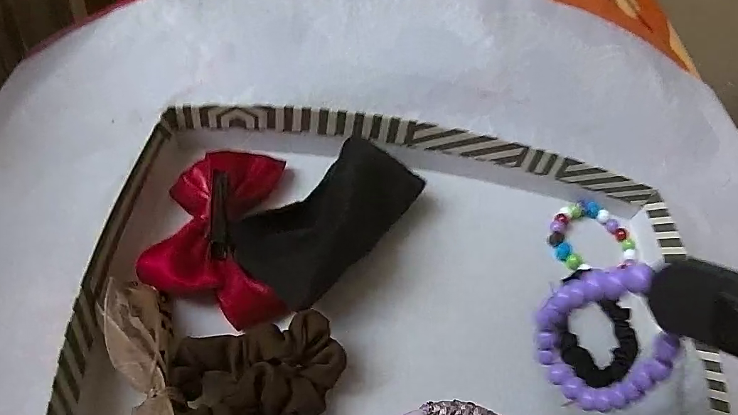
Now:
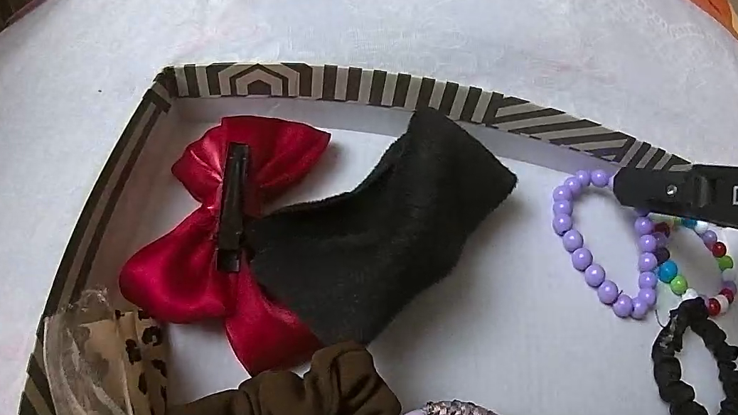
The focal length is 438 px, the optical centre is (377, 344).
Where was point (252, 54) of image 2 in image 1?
[232, 95]
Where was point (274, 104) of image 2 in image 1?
[249, 135]
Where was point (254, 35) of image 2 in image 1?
[234, 79]
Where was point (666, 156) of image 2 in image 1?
[559, 160]
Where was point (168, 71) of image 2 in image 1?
[171, 110]
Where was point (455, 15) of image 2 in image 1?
[393, 57]
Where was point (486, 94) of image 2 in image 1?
[404, 122]
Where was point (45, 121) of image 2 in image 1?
[68, 144]
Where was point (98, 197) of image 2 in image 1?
[125, 201]
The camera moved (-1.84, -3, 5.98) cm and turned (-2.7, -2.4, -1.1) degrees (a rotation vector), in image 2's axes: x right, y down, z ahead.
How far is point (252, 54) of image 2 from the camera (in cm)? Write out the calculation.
Match in image 1: (232, 95)
Lens distortion: too large to triangulate
Depth ≈ 18.7 cm
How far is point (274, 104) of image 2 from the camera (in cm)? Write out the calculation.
Match in image 1: (249, 135)
Lens distortion: too large to triangulate
Depth ≈ 16.9 cm
